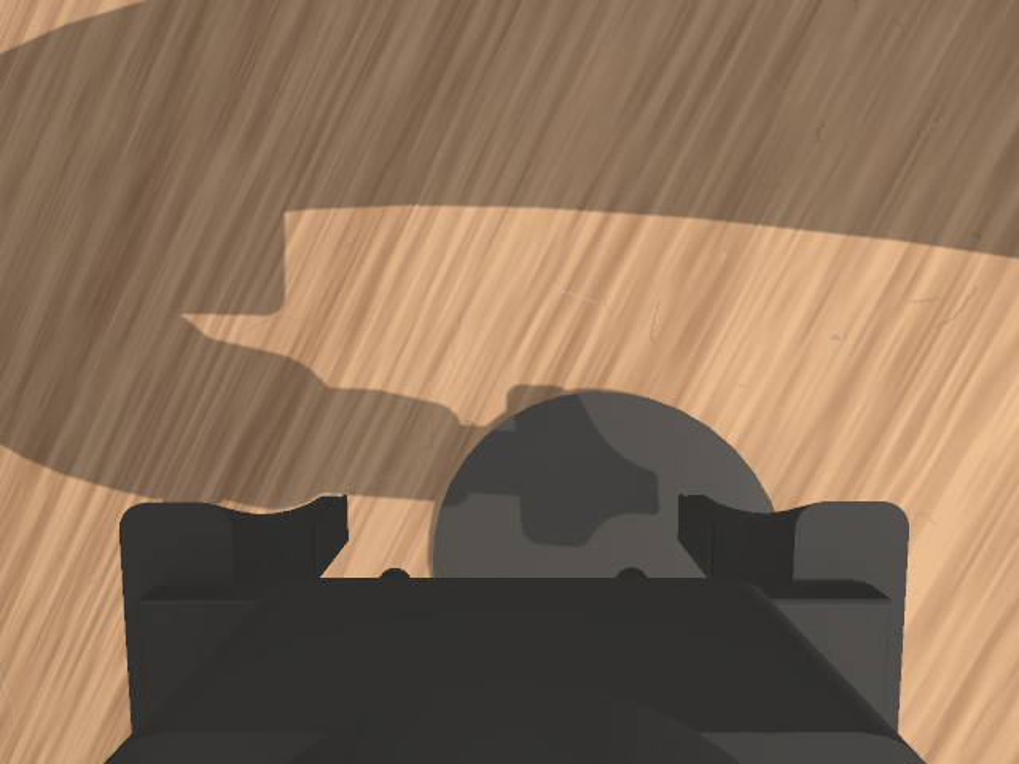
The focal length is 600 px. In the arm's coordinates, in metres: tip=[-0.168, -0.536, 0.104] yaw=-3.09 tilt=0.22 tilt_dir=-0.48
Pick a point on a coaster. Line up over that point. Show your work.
Coaster: at (586, 491)
Spot straight below the gripper: (528, 501)
Error right in the picture ≈ 0.017 m
Error up in the picture ≈ 0.003 m
Picture right, in the arm's axes = (cos(yaw), sin(yaw)) = (cos(-3.09), sin(-3.09)) = (-0.999, -0.052)
Picture up, in the arm's axes = (-sin(yaw), cos(yaw)) = (0.052, -0.999)
Move = error right × picture right + error up × picture up = 0.017 × (-0.999, -0.052) + 0.003 × (0.052, -0.999) = (-0.017, -0.004) m
Target = tip + move = (-0.168, -0.536) + (-0.017, -0.004) = (-0.185, -0.540) m
Length of the move = √((-0.017)² + (-0.004)²) = 0.017 m
Lined up before moving (within 0.02 m)? 0.017 < 0.02, so yes
